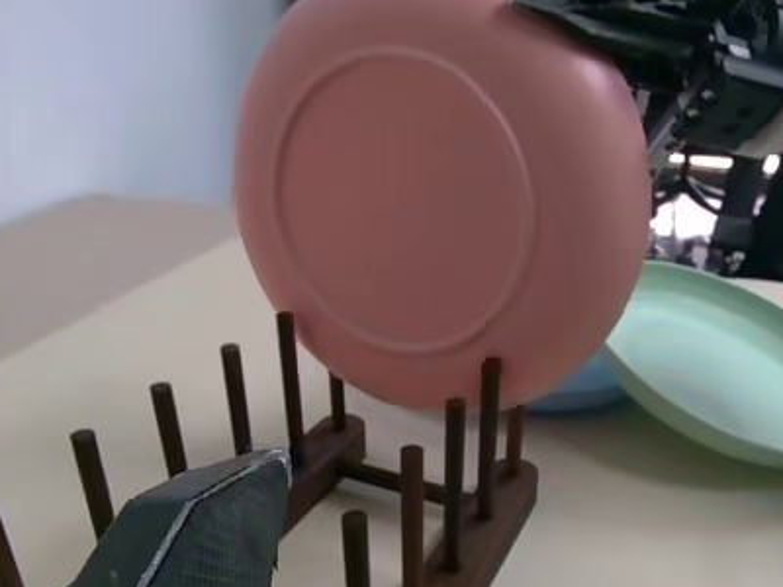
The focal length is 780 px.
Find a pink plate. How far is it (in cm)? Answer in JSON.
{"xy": [443, 180], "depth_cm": 29.0}
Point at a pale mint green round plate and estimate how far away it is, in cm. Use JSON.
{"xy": [727, 366], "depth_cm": 52.2}
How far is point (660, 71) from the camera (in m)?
0.29
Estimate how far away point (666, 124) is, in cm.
30.7
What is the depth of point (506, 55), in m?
0.27
